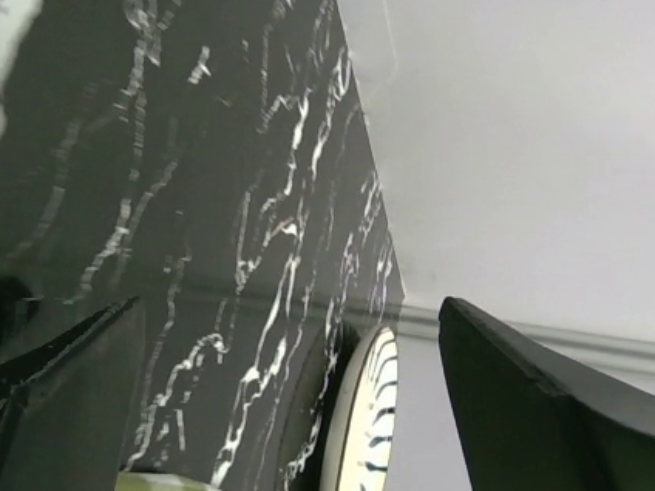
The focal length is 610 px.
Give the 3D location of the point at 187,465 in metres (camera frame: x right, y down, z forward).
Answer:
(-0.052, 0.082, 0.224)

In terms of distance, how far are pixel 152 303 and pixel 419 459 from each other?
1.763 feet

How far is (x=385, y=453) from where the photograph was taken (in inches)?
22.24

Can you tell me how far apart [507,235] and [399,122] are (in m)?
0.168

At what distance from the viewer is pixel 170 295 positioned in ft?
0.649

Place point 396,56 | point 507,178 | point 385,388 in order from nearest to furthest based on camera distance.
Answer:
point 396,56 < point 507,178 < point 385,388

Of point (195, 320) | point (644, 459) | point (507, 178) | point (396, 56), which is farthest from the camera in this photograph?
point (507, 178)

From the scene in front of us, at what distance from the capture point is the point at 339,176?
1.236ft

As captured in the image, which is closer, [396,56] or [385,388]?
[396,56]

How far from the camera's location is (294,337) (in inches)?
12.89

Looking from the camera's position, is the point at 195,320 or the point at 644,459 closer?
the point at 644,459

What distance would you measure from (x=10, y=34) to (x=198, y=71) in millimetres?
81

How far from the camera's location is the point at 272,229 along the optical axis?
0.278 m

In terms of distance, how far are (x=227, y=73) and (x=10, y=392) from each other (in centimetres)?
15.6

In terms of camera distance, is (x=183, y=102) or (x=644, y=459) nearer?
(x=644, y=459)

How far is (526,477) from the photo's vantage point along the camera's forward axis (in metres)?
0.098

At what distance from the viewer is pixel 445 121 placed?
409 millimetres

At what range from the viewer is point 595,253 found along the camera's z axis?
1.713ft

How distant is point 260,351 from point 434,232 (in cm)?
30.4

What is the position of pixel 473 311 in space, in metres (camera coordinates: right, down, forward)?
(0.031, 0.014, 0.133)

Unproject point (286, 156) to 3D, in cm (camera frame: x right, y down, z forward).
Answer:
(-2.0, -4.2, 28.5)

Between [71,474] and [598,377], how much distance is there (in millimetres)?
88

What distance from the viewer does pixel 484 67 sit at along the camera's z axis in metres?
0.358
